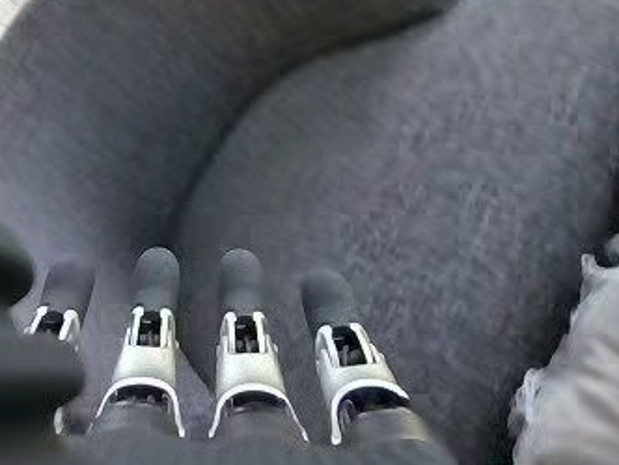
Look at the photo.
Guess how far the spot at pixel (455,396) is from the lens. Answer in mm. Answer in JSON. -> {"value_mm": 464}
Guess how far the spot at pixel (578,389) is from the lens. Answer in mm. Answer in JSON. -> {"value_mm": 438}
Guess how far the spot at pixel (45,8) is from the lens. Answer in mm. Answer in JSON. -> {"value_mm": 815}
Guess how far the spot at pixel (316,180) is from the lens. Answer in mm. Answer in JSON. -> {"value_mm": 658}
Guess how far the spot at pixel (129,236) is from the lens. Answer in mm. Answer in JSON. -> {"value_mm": 836}
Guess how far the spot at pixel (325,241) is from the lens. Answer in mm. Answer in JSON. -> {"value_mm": 593}
